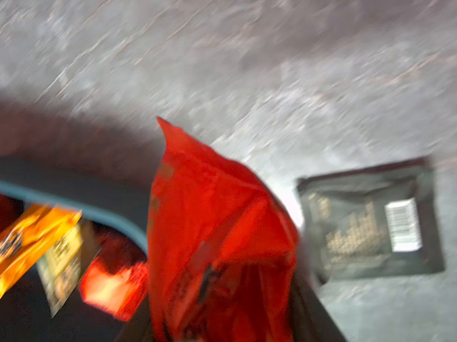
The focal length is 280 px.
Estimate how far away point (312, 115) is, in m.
0.197
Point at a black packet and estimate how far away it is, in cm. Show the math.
Position in the image: (372, 232)
Opposite edges: (363, 169), (382, 276)
Size in the image = √((382 - 363)² + (276 - 169)²) = 109 px
Real size ≈ 7.9 cm
Distance from the camera = focal length × real size / size in the image = 280 × 7.9 / 109 = 20.3 cm
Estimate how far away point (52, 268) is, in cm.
25.5
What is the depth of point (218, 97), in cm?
21.2
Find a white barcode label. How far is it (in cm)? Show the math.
Position in the image: (400, 210)
Opposite edges: (399, 201), (407, 251)
Size in the image = √((407 - 399)² + (251 - 201)²) = 51 px
Real size ≈ 3.6 cm
Distance from the camera = focal length × real size / size in the image = 280 × 3.6 / 51 = 19.8 cm
